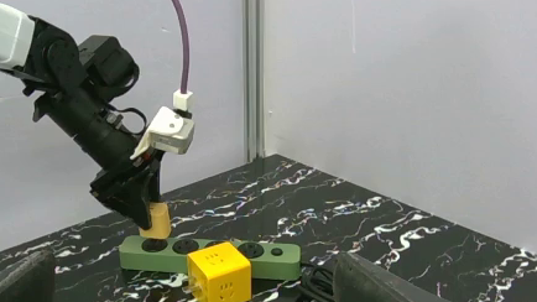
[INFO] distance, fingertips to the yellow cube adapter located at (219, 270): 17 inches.
